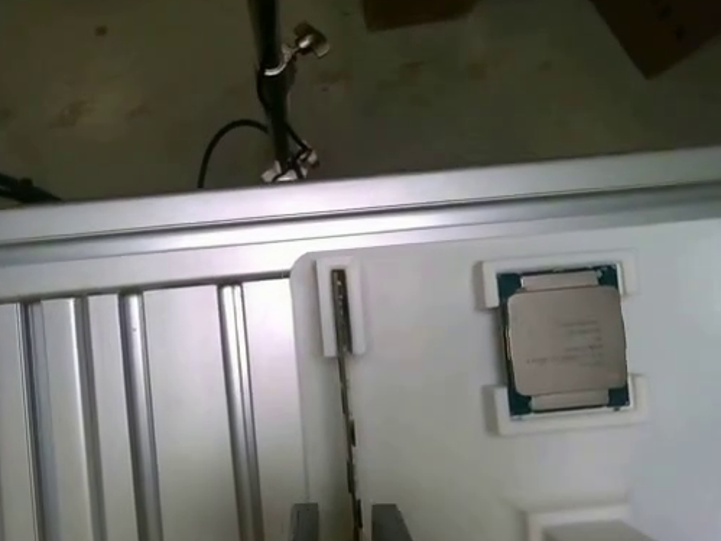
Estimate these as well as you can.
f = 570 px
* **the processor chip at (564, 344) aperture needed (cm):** 4.4
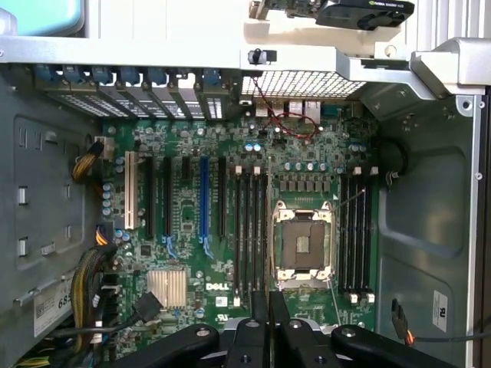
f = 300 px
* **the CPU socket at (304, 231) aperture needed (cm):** 7.0
